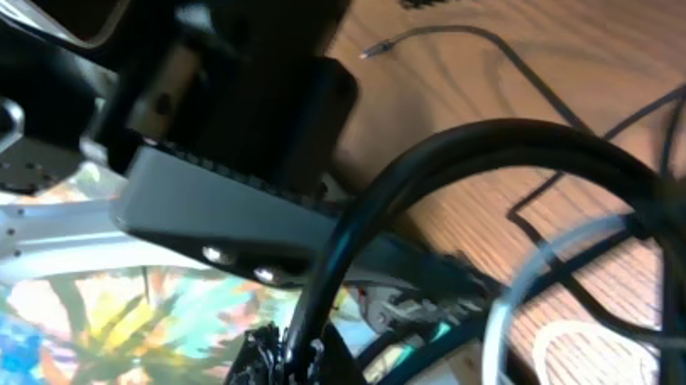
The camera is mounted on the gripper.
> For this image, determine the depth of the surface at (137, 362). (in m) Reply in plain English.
It's about 1.285 m away.
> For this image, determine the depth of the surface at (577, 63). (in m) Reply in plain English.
It's about 0.393 m away.
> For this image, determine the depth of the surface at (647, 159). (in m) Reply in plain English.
It's about 0.351 m away.
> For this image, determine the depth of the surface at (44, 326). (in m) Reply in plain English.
It's about 1.103 m away.
